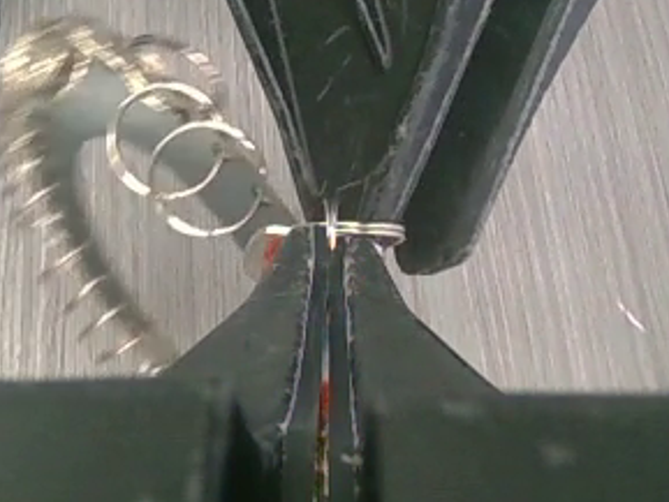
Q1. Depth estimate for the spot at (387, 318), please. Measure in cm.
A1. 10.3

Q2. Depth estimate for the spot at (547, 121), please. Measure in cm.
A2. 57.7

Q3. Depth estimate for the spot at (586, 299), please. Measure in cm.
A3. 54.5

Q4. Depth estimate for the spot at (311, 139), please. Measure in cm.
A4. 16.0

Q5. Depth estimate for the spot at (512, 297), please. Measure in cm.
A5. 52.7

Q6. Depth estimate for the spot at (309, 311), please. Measure in cm.
A6. 10.6

Q7. Estimate how far from the lens the spot at (660, 366) is. Measure in cm.
A7. 54.8

Q8. Between the spot at (660, 366) and the spot at (512, 297), what's the distance? Measure in cm.
A8. 10.4

